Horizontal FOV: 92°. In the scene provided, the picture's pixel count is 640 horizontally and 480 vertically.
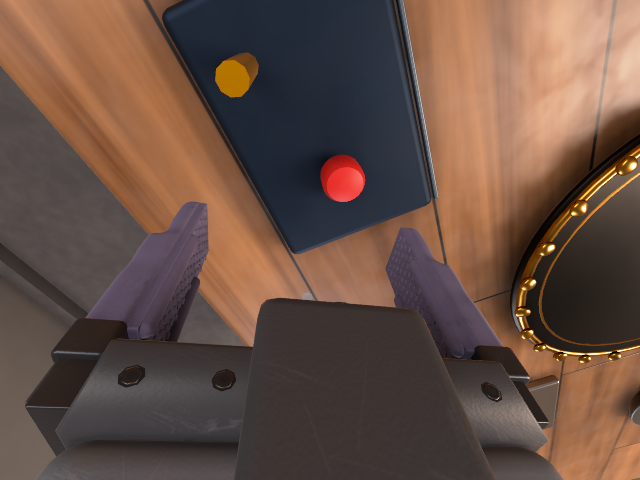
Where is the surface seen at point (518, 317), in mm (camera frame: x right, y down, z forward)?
(189, 74, 293)

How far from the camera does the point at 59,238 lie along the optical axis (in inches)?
42.05

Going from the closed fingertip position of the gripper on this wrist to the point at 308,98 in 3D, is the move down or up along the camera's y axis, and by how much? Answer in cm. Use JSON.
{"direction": "up", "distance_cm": 7.8}

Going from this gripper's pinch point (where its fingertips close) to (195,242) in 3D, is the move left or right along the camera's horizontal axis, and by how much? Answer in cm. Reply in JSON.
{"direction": "left", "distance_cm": 4.1}

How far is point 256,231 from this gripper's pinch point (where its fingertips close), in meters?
0.086

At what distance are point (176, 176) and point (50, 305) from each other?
1363mm

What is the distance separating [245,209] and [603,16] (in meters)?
0.248

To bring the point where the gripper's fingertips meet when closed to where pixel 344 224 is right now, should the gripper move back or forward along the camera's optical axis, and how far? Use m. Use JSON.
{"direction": "forward", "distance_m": 0.060}

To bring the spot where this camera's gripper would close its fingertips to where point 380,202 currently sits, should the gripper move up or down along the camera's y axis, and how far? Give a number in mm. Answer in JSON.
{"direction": "up", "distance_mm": 25}

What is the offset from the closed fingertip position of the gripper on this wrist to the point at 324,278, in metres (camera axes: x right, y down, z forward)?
(0.012, 0.034, 0.110)

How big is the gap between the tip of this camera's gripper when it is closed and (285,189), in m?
0.053

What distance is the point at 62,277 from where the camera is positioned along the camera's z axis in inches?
45.58

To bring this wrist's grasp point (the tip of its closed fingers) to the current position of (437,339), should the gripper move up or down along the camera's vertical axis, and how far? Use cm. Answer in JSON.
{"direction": "down", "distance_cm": 3.7}

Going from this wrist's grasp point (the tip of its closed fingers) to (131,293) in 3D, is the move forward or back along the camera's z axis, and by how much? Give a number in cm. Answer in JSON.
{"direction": "back", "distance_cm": 6.8}

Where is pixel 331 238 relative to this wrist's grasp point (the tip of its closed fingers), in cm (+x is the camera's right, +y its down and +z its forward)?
(1.7, 0.0, 6.5)

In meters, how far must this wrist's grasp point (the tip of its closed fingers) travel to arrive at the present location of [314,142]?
0.063

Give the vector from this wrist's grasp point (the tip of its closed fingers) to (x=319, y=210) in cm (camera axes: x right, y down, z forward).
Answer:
(0.8, -2.0, 5.1)

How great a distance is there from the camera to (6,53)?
15.9cm

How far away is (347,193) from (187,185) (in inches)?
4.32

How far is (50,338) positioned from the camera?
1.142 m
